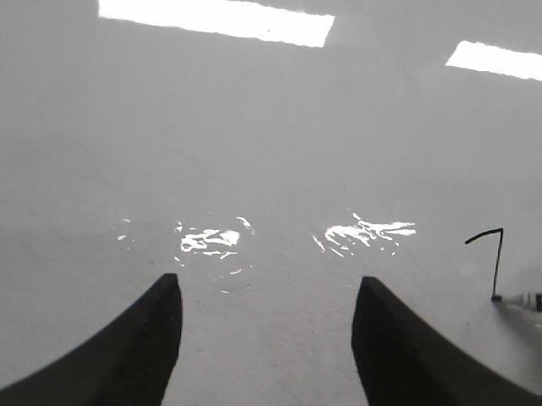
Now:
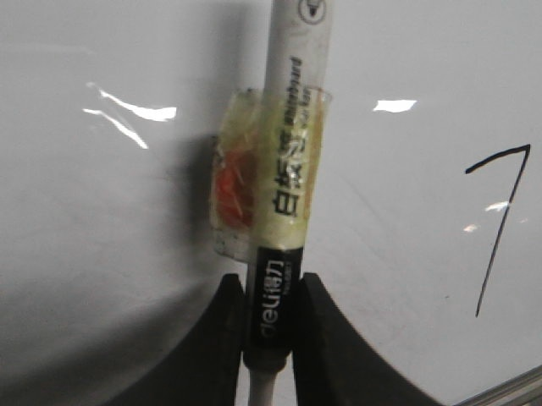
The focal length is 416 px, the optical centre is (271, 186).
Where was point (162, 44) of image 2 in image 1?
[318, 182]
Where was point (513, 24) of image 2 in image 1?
[481, 167]
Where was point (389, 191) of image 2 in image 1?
[425, 256]
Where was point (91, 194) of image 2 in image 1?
[288, 248]
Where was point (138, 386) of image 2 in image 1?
on the gripper
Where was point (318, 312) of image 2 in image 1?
on the gripper
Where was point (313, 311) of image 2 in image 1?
on the gripper
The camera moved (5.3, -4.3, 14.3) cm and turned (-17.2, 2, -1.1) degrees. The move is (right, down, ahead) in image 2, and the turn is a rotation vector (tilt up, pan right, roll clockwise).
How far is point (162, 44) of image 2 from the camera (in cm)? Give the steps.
Match in image 1: (318, 182)
Lens distortion: small
With the camera's turn undone = (318, 182) rotated by (17.2, -2, 1.1) degrees = (307, 54)
Disparity in x = 307 - 162 = 145 px
Pixels from centre = 307 - 271 = 36 px
Depth = (focal length · move right - pixels from centre · move ahead) / disparity = (416 · 5.3 - 36 · 14.3) / 145 = (2204.8 - 514.8) / 145 = 1690 / 145 = 11.7 cm
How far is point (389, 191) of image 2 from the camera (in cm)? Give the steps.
Match in image 1: (425, 256)
Lens distortion: small
With the camera's turn undone = (425, 256) rotated by (17.2, -2, 1.1) degrees = (408, 133)
Disparity in y = 133 - 191 = -58 px
Pixels from centre = 133 - 186 = -53 px
Depth = (focal length · move down - pixels from centre · move ahead) / disparity = (416 · (-4.3) - (-53) · 14.3) / (-58) = (-1788.8 - (-757.9)) / (-58) = -1030.9 / (-58) = 17.8 cm
